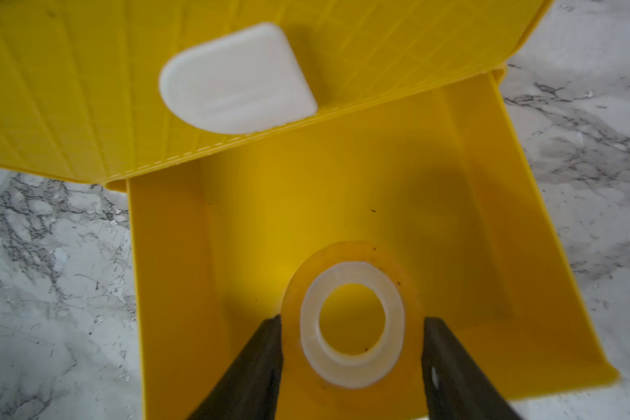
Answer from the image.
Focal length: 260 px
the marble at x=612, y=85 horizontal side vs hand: Right
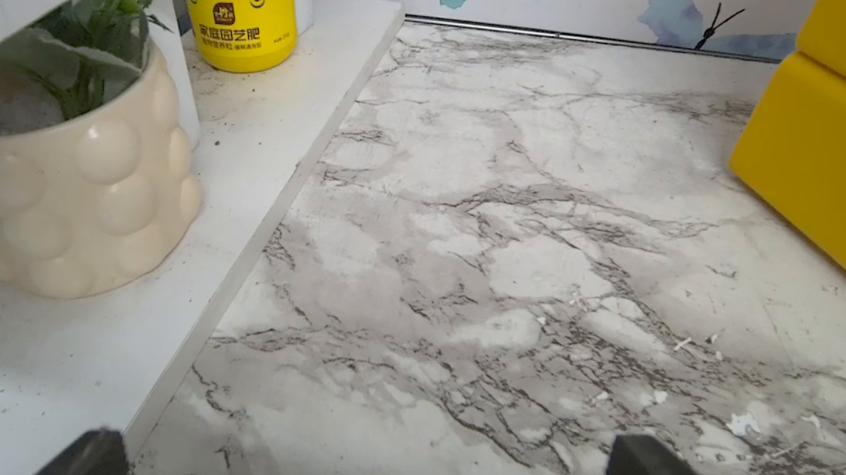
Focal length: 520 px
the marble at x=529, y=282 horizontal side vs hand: Right
